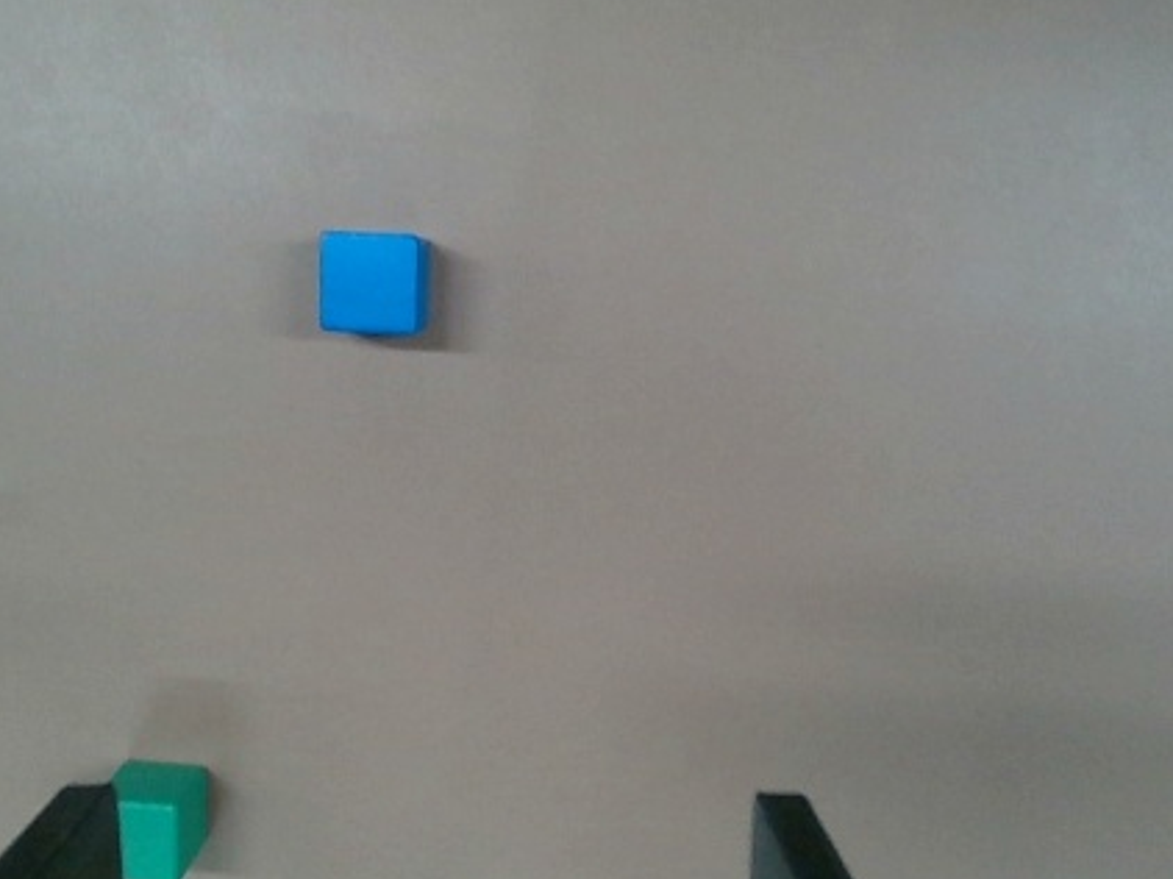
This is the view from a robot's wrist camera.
In terms of width, is the blue block near (373, 271) smaller than 4 cm? no
Does the green cube near (162, 799) need to move down or up in the image so that it reaches the blue block near (373, 271)? up
In this wrist-camera shot, is the green cube near (162, 799) to the right or the left of the blue block near (373, 271)? left
